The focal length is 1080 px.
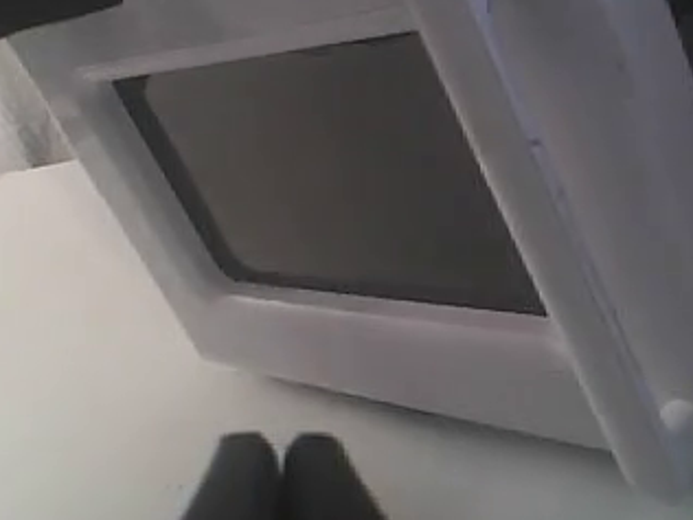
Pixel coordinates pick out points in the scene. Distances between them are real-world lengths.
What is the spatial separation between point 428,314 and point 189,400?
186 millimetres

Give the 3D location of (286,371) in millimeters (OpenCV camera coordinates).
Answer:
(-32, 60, 578)

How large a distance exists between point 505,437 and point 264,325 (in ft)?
0.497

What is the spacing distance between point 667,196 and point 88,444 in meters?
0.388

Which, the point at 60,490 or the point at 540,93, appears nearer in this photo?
the point at 540,93

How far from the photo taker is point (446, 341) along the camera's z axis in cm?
48.7

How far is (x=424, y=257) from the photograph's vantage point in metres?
0.470

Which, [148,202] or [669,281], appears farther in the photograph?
[148,202]

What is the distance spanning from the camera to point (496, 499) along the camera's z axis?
44.6 cm

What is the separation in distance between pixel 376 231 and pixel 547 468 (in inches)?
4.78

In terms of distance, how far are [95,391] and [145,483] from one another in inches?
5.10

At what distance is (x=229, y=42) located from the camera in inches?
16.96

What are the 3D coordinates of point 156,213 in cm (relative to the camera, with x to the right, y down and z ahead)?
(-10.1, -2.5, 57.1)

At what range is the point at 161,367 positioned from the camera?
66.6cm

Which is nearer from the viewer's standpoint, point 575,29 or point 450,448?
point 575,29

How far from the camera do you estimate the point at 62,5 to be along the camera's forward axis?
41.9 cm

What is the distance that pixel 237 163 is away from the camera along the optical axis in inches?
20.11

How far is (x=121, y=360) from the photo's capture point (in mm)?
699

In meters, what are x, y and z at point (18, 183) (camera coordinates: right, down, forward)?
(-0.376, -0.088, 1.216)

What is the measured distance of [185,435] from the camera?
1.920ft

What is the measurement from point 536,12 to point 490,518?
0.207 metres
